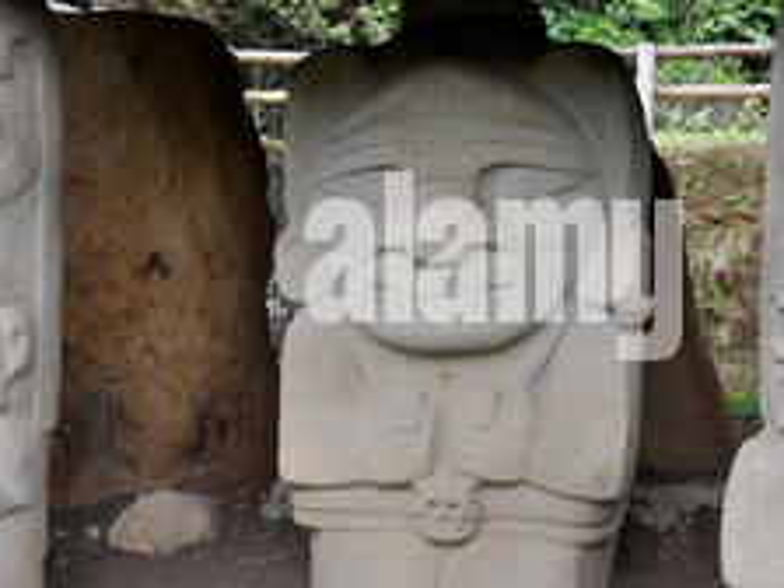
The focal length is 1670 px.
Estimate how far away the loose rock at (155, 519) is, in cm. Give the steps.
Endpoints: (107, 529), (218, 529)
Physical span ≈ 40.7 cm
Apparent span = 218 - 107 = 111 px
Depth = focal length * physical span / apparent span = 1670 * 40.7 / 111 = 612.3 cm
